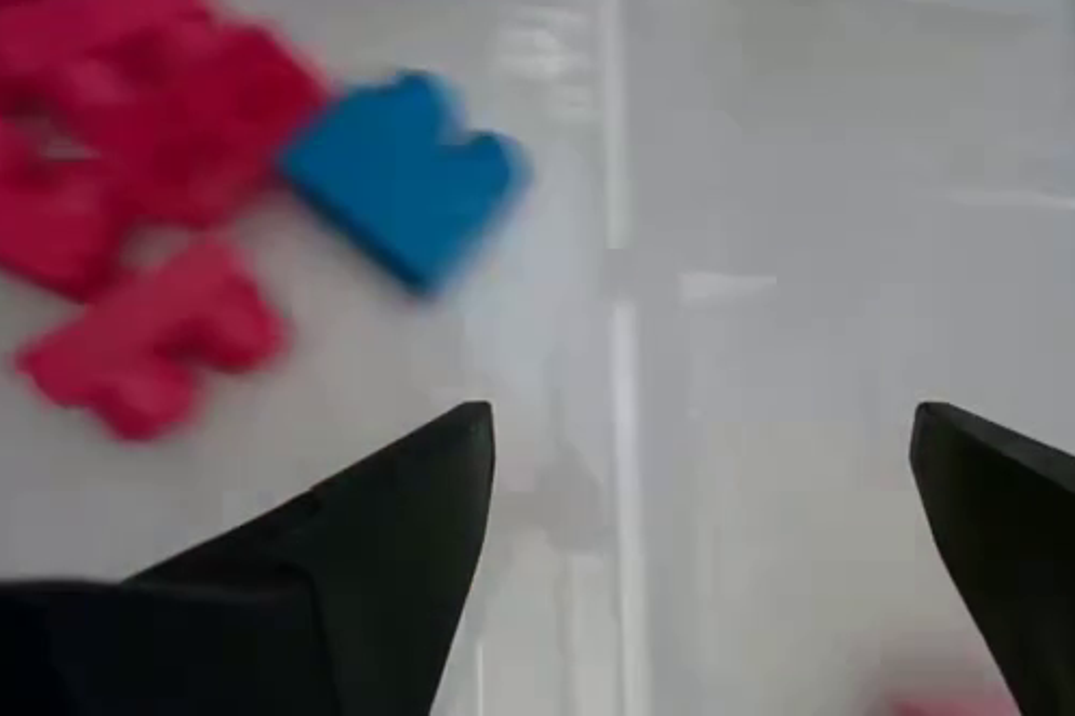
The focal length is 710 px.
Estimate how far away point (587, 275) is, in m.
0.271
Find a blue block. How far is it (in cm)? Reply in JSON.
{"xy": [403, 176], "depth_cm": 22.7}
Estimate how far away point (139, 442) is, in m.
0.222
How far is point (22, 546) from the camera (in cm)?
21.0
